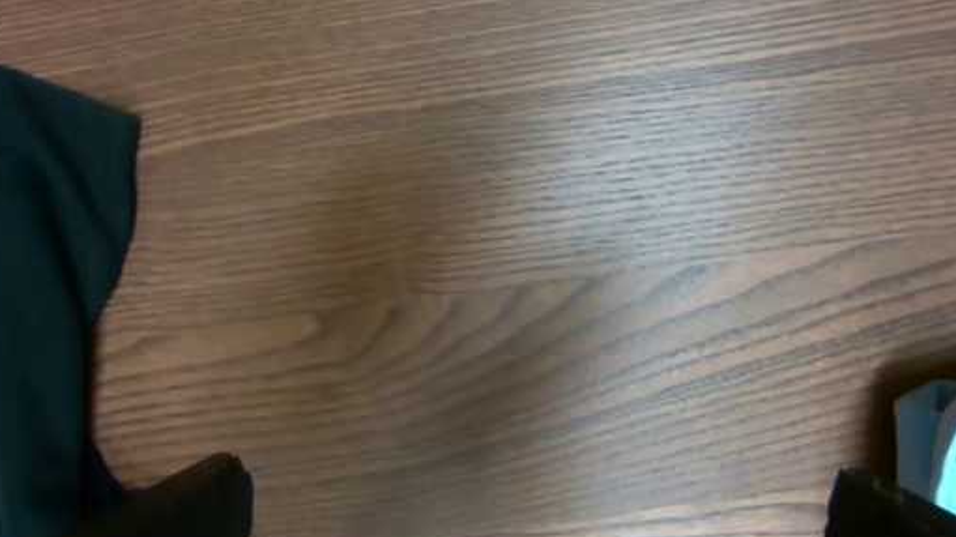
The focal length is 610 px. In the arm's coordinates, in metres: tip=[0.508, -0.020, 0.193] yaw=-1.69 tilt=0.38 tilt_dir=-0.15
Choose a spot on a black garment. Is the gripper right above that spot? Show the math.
Black garment: at (40, 145)
Going straight down, the gripper lands at: (534, 313)
Error right in the picture ~ -0.224 m
Error up in the picture ~ 0.076 m
Picture right, in the arm's axes = (cos(yaw), sin(yaw)) = (cos(-1.69), sin(-1.69)) = (-0.119, -0.993)
Picture up, in the arm's axes = (-sin(yaw), cos(yaw)) = (0.993, -0.119)
Move = error right * picture right + error up * picture up = -0.224 * (-0.119, -0.993) + 0.076 * (0.993, -0.119) = (0.102, 0.213) m
Target = tip + move = (0.508, -0.020) + (0.102, 0.213) = (0.610, 0.193) m
Length of the move = sqrt(0.102**2 + 0.213**2) = 0.236 m
Lined up (within 0.02 m)? 0.236 >= 0.02, so no
